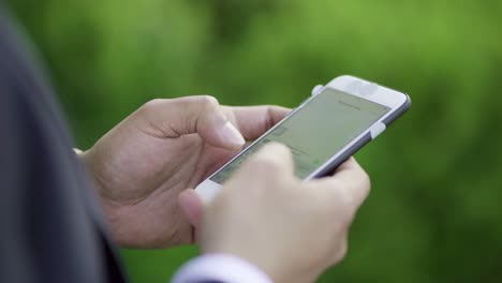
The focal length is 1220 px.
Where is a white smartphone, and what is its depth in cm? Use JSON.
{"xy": [324, 129], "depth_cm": 67.4}
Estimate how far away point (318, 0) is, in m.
0.94
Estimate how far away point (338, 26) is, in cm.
93.9
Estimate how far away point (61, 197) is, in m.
0.46
